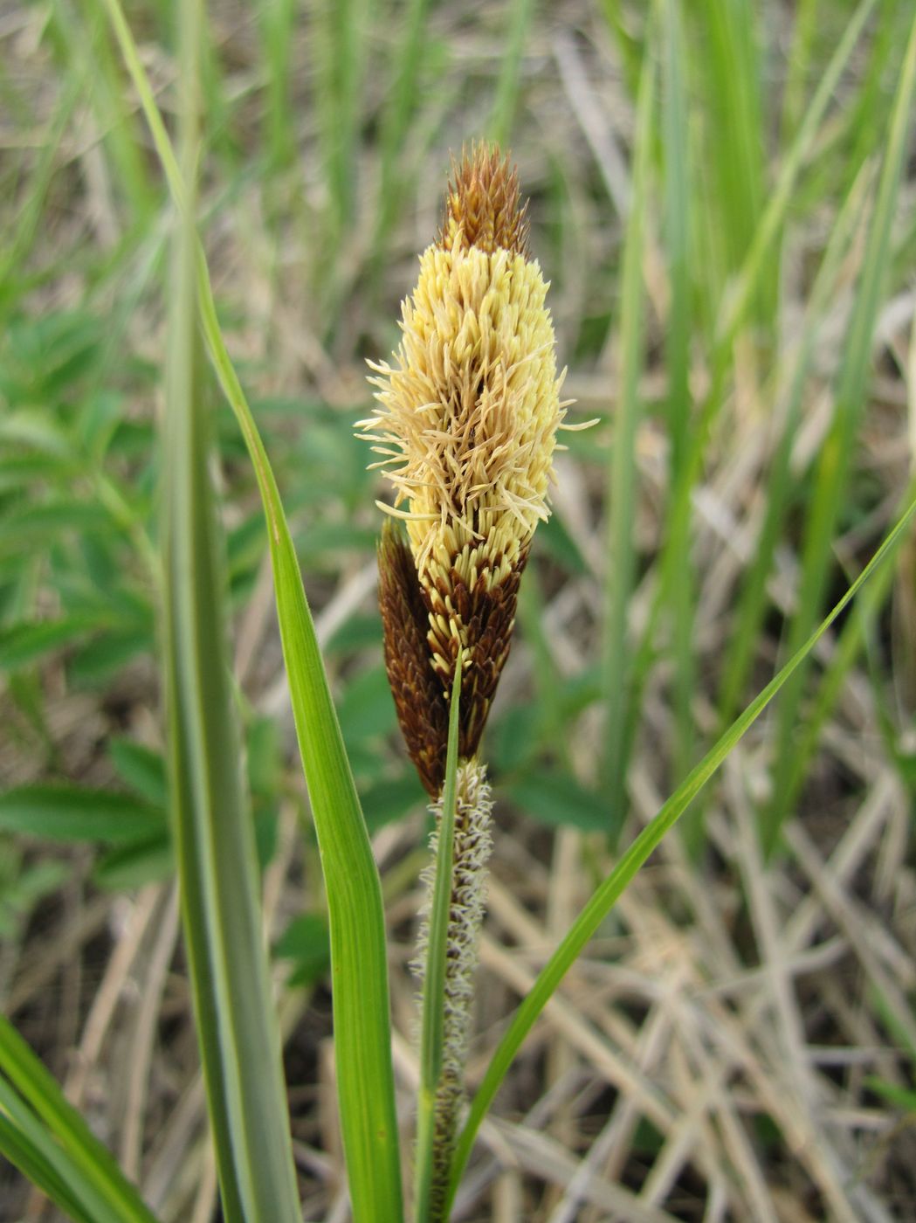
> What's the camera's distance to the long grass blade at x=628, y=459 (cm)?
Along the camera's viewing axis, the long grass blade at x=628, y=459 is 18cm out.
